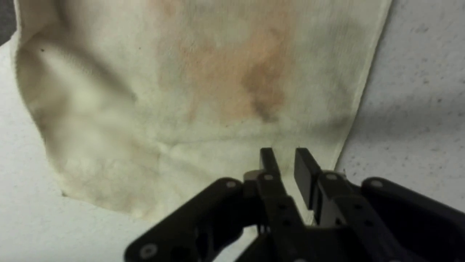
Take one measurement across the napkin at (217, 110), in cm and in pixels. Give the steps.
Physical span ≈ 30.0 cm
Edge pixels: (27, 110), (356, 110)
Span in pixels = 356 - 27 = 329 px
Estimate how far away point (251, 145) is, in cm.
23.3
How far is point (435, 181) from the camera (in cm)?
21.7
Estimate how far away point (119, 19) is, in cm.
20.8
